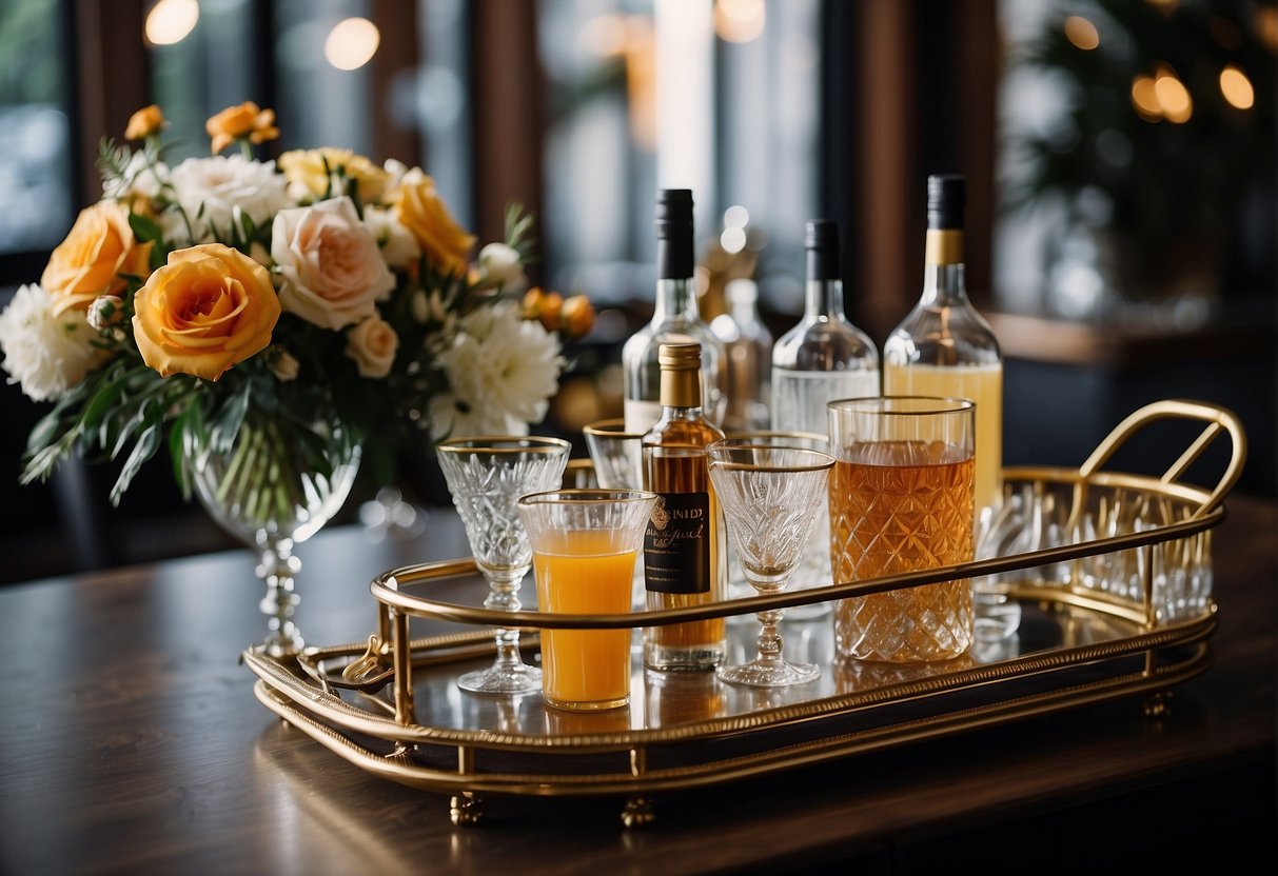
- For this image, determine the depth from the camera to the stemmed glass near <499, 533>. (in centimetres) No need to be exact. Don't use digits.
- one hundred seventeen centimetres
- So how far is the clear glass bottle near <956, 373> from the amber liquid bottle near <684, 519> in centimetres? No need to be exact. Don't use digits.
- twenty-four centimetres
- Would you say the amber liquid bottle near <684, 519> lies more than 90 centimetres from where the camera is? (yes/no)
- yes
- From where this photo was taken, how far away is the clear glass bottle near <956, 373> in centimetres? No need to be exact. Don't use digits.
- one hundred twenty-nine centimetres
